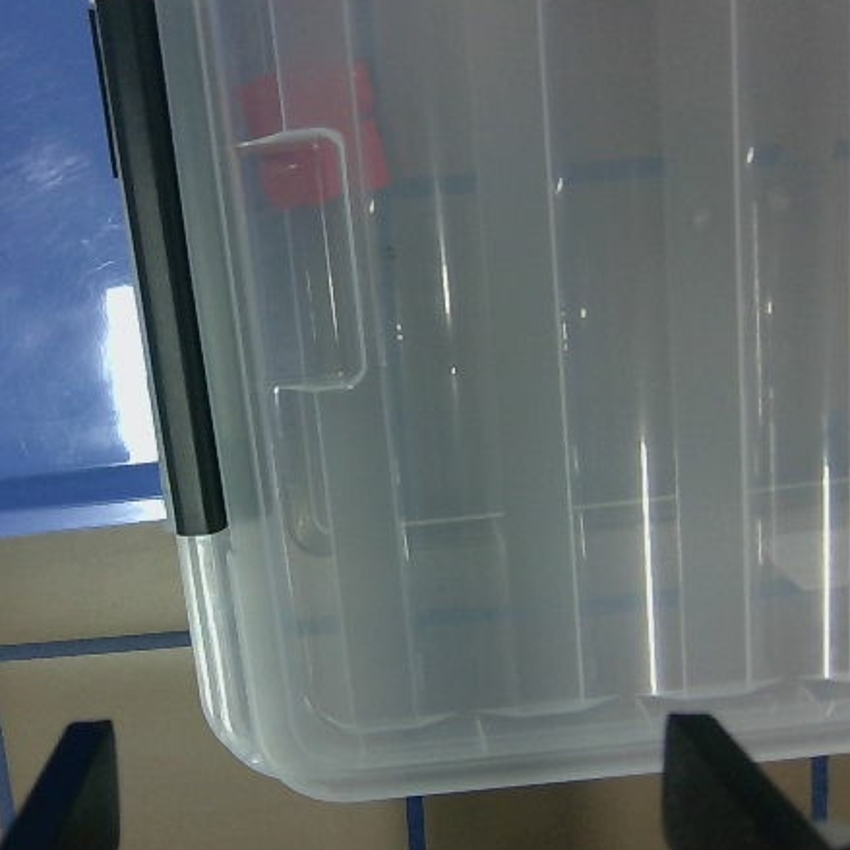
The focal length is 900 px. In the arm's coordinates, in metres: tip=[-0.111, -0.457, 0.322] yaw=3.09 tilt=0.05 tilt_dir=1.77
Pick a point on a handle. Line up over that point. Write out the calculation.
Handle: pixel (126, 31)
Where the gripper would land: (334, 423)
Error right in the picture: about -0.066 m
Error up in the picture: about 0.156 m
Picture right, in the arm's axes = (cos(yaw), sin(yaw)) = (cos(3.09), sin(3.09)) = (-0.999, 0.052)
Picture up, in the arm's axes = (-sin(yaw), cos(yaw)) = (-0.052, -0.999)
Move = error right * picture right + error up * picture up = -0.066 * (-0.999, 0.052) + 0.156 * (-0.052, -0.999) = (0.058, -0.159) m
New position = tip + move = (-0.111, -0.457) + (0.058, -0.159) = (-0.053, -0.616) m
Distance to move = sqrt(0.058^2 + (-0.159)^2) = 0.169 m
Lined up before moving (within 0.02 m)? 0.169 >= 0.02, so no
